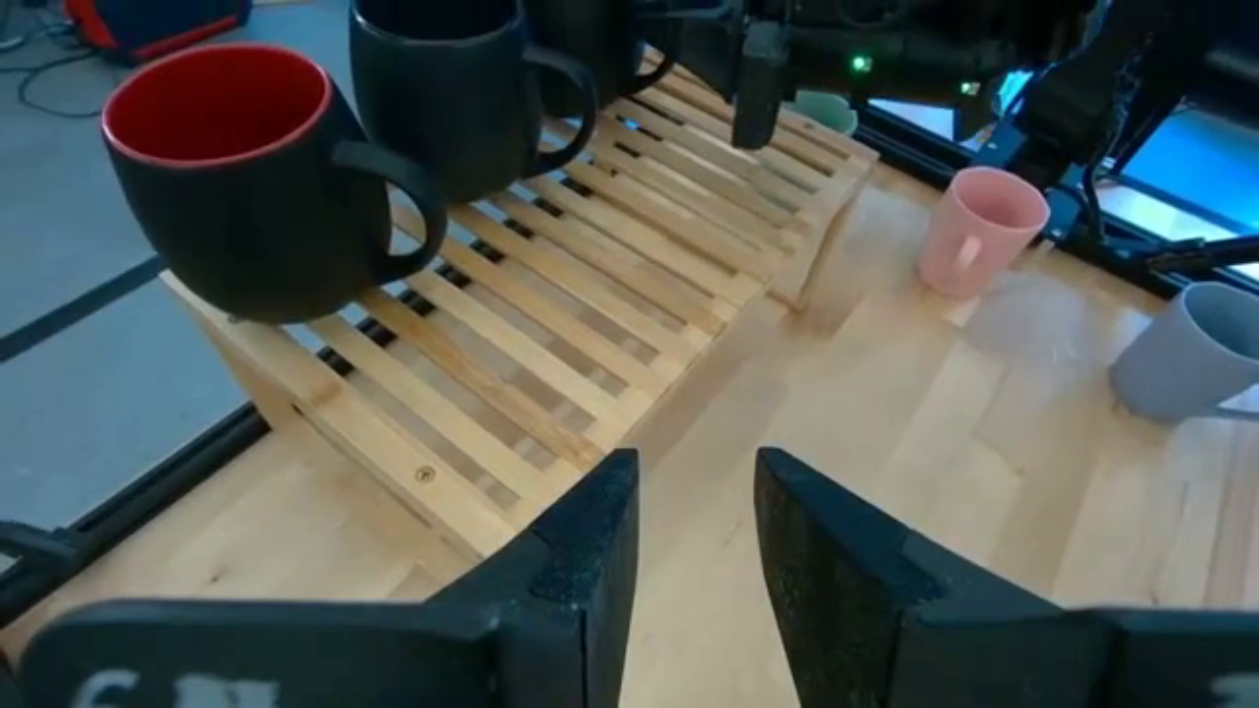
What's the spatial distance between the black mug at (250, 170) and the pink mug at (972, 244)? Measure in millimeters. 556mm
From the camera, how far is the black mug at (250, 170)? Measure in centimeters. 24.2cm
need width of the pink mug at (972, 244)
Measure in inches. 3.2in
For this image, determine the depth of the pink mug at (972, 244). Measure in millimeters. 568mm
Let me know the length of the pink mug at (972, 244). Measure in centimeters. 12.4cm
